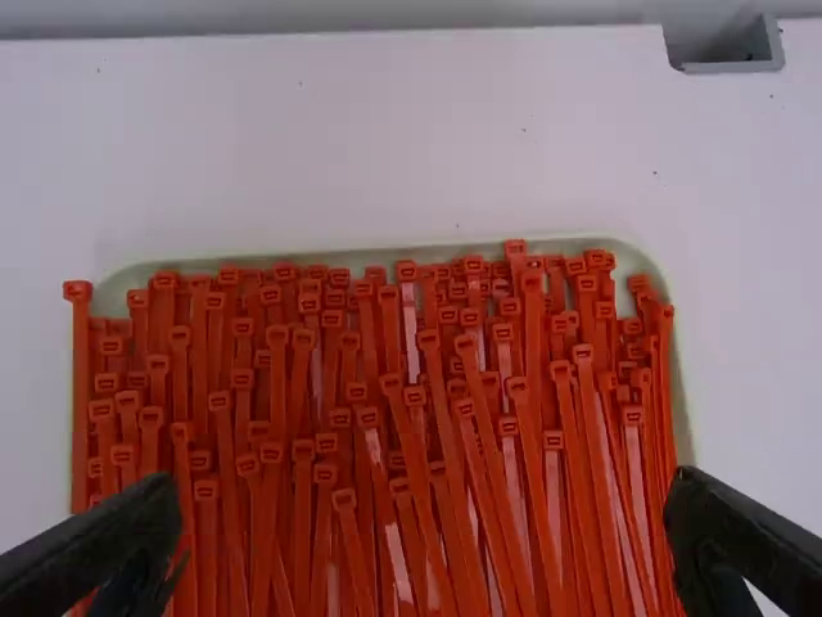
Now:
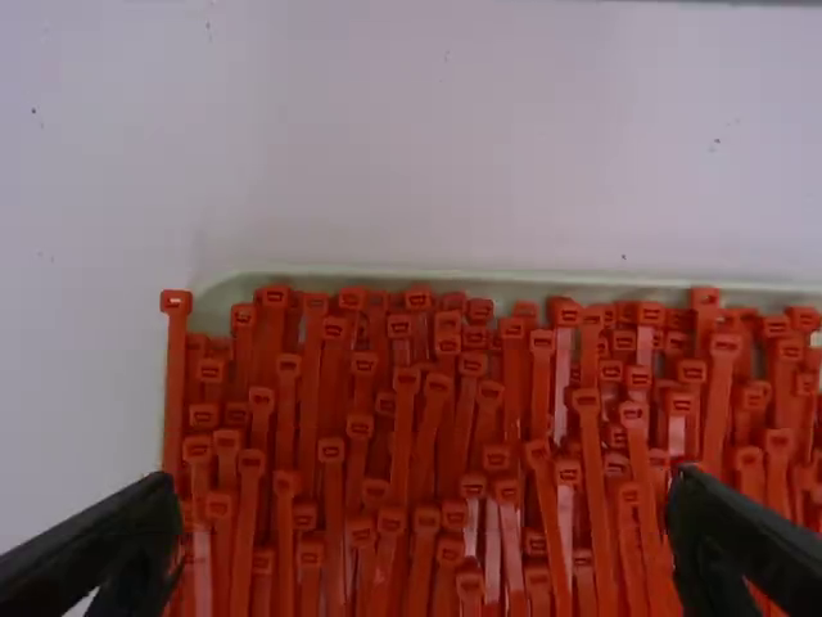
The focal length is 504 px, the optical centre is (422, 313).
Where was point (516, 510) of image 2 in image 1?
[378, 433]
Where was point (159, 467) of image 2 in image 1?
[72, 429]
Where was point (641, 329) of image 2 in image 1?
[470, 279]
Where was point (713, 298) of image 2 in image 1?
[521, 248]
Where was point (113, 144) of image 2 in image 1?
[18, 169]
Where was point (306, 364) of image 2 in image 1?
[194, 333]
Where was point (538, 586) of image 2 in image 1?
[401, 494]
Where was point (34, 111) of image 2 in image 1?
out of view
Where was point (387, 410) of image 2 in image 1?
[264, 363]
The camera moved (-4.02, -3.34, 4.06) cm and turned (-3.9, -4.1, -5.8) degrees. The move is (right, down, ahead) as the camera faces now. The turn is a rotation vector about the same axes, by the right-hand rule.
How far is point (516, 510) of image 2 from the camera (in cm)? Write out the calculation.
Same point in image 1: (378, 433)
Lens distortion: small
Corrected for the turn = (378, 433) rotated by (3.9, 4.1, 5.8) degrees = (405, 394)
Disparity in y = 394 - 510 = -116 px
Pixels from centre = 394 - 313 = 81 px
Depth = (focal length * move down - pixels from centre * move ahead) / disparity = (504 * (-3.34) - 81 * 4.06) / (-116) = (-1683.36 - 328.86) / (-116) = -2012.22 / (-116) = 17.3 cm
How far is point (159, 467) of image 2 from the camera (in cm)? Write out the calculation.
Same point in image 1: (72, 429)
Lens distortion: small
Corrected for the turn = (72, 429) rotated by (3.9, 4.1, 5.8) degrees = (119, 357)
Disparity in y = 357 - 467 = -110 px
Pixels from centre = 357 - 313 = 44 px
Depth = (focal length * move down - pixels from centre * move ahead) / disparity = (504 * (-3.34) - 44 * 4.06) / (-110) = (-1683.36 - 178.64) / (-110) = -1862 / (-110) = 16.9 cm
